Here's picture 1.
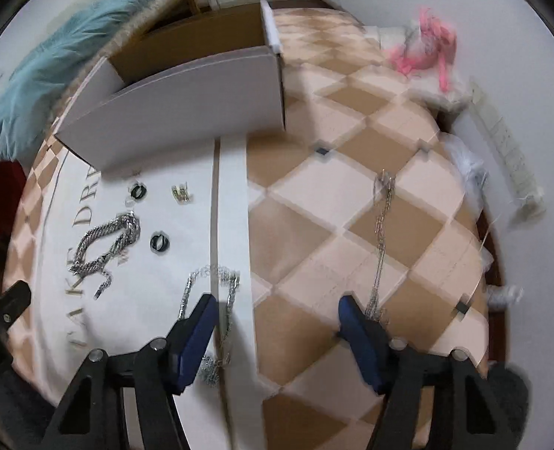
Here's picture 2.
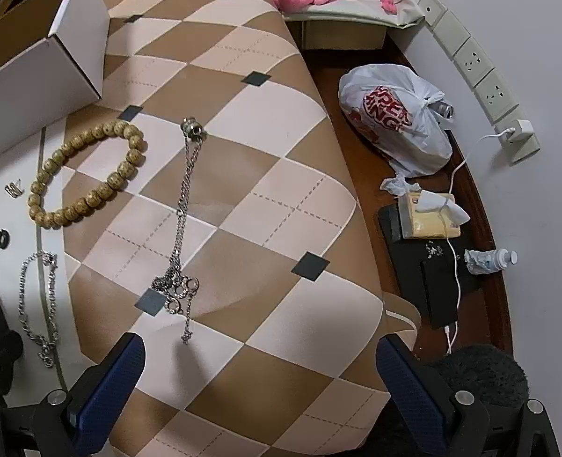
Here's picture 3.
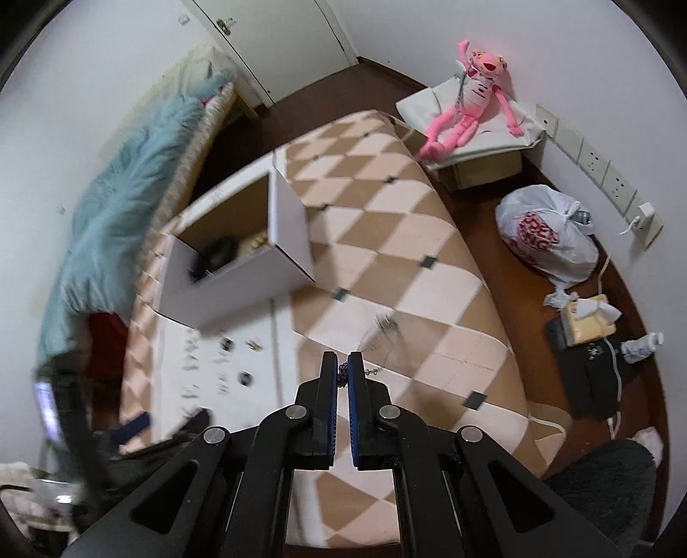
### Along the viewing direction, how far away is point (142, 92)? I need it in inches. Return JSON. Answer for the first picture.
{"estimate_in": 4.2}

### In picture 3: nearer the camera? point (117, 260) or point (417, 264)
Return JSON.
{"estimate": "point (417, 264)"}

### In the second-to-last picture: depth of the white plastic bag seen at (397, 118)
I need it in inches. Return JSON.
{"estimate_in": 19.4}

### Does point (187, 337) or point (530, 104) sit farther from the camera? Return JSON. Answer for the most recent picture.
{"estimate": "point (530, 104)"}

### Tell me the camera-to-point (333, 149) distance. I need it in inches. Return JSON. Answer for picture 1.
{"estimate_in": 6.0}

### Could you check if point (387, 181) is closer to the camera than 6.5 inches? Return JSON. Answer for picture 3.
{"estimate": false}

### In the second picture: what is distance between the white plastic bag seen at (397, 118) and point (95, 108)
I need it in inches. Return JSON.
{"estimate_in": 19.6}

